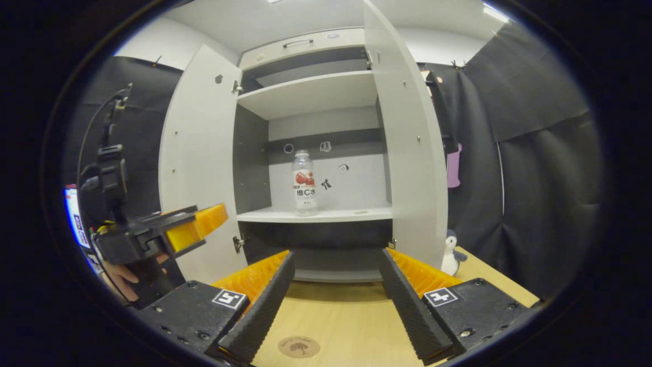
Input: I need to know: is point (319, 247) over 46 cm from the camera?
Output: yes
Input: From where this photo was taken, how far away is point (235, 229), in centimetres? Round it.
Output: Approximately 53 cm.
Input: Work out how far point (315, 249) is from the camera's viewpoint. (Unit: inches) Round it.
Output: It's 29 in away.
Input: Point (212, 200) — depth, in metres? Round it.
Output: Around 0.44 m.
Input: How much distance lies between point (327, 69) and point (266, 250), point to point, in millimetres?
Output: About 892 mm.
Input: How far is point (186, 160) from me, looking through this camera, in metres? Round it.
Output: Its depth is about 0.34 m.
